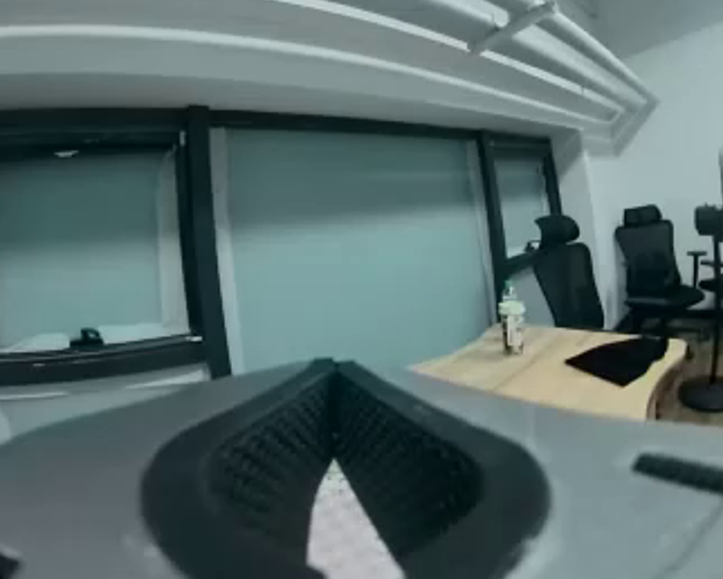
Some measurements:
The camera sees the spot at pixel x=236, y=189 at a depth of 122.7 centimeters.
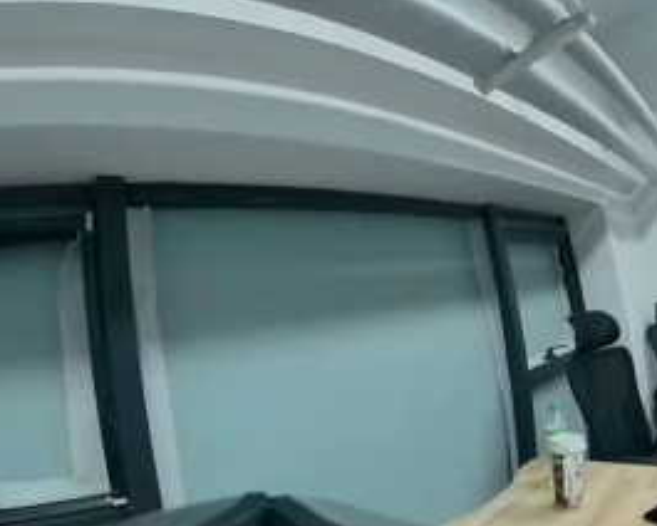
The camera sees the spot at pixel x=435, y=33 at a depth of 92.5 centimeters.
